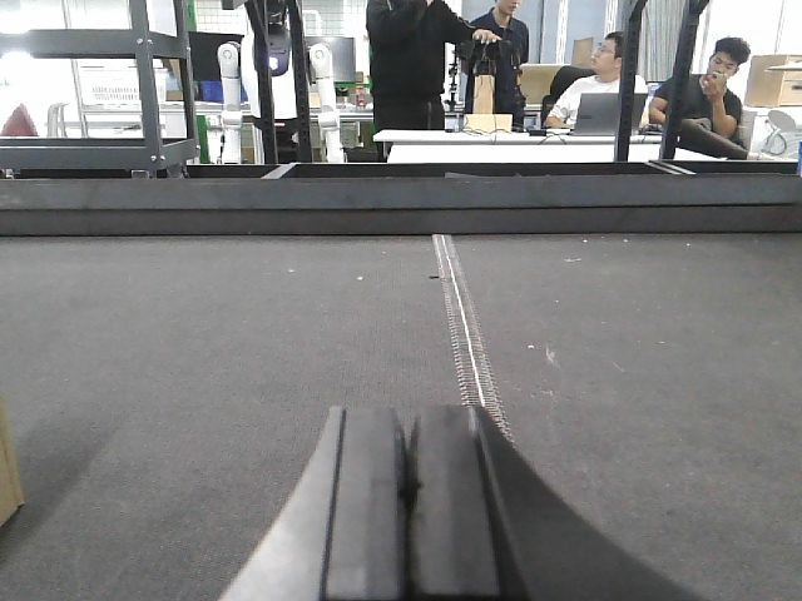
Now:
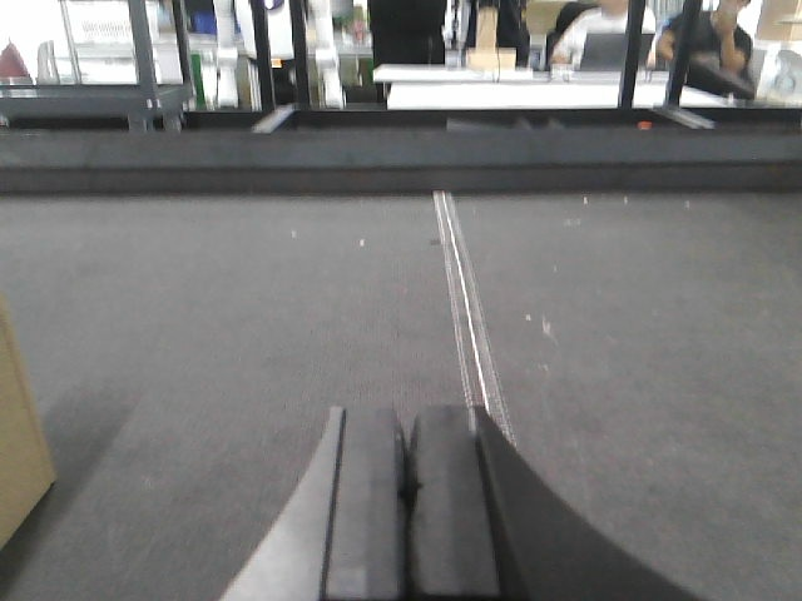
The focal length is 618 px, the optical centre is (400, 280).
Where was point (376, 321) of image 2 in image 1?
[373, 349]
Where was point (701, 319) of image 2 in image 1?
[710, 348]
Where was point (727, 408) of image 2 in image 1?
[745, 433]
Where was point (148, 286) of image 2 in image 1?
[139, 317]
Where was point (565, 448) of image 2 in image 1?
[575, 472]
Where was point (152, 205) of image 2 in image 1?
[149, 246]
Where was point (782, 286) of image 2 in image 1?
[792, 317]
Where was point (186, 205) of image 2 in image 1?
[183, 246]
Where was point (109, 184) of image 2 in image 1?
[107, 225]
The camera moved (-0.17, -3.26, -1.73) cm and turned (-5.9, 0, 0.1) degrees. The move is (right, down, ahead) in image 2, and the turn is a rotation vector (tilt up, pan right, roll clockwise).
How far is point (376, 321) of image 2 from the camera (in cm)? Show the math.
Same point in image 1: (373, 349)
Lens distortion: small
Corrected for the turn = (373, 349) rotated by (5.9, 0, -0.1) degrees = (373, 285)
Parallax in y = 285 - 321 = -36 px
Pixels from centre = 285 - 280 = 5 px
Depth = (focal length * move down - pixels from centre * move ahead) / parallax = (618 * (-3.26) - 5 * (-1.73)) / (-36) = (-2014.68 - (-8.65)) / (-36) = -2006.03 / (-36) = 55.7 cm
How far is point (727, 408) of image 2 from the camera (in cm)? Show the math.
Same point in image 1: (745, 433)
Lens distortion: small
Corrected for the turn = (745, 433) rotated by (5.9, 0, -0.1) degrees = (738, 366)
Parallax in y = 366 - 408 = -42 px
Pixels from centre = 366 - 280 = 86 px
Depth = (focal length * move down - pixels from centre * move ahead) / parallax = (618 * (-3.26) - 86 * (-1.73)) / (-42) = (-2014.68 - (-148.78)) / (-42) = -1865.9 / (-42) = 44.4 cm
